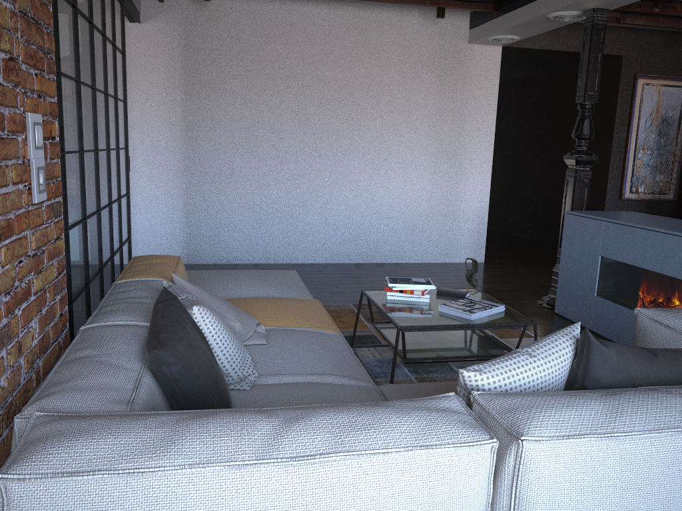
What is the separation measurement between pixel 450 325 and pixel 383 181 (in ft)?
12.2

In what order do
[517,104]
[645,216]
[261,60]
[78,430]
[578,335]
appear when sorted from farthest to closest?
[517,104] → [261,60] → [645,216] → [578,335] → [78,430]

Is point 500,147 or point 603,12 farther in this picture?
point 500,147

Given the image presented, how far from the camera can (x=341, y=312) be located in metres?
4.57

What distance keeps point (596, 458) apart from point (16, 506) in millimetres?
1217

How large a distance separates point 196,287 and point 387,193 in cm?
416

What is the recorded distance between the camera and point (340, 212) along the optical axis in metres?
6.44

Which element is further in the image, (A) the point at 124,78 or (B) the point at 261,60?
(B) the point at 261,60

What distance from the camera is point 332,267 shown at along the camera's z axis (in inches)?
249

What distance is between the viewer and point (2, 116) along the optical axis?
148cm

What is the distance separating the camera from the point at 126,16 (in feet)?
17.7

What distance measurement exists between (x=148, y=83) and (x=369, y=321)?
133 inches

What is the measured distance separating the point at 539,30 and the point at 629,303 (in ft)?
9.67

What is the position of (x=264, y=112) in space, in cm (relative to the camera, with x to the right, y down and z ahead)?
(-79, -152, 608)

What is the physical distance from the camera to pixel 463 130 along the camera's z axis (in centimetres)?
656

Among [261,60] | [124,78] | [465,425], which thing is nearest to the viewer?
[465,425]

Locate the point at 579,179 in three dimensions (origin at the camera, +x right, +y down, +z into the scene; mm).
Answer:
(1948, -648, 4819)

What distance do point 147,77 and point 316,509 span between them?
17.9 ft

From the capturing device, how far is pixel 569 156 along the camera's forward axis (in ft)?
15.8

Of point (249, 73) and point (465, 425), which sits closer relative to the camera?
point (465, 425)

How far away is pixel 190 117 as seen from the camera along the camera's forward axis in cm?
594

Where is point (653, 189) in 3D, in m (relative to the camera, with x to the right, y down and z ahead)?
(3.78, -0.85, 7.13)

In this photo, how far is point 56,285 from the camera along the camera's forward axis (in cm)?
198
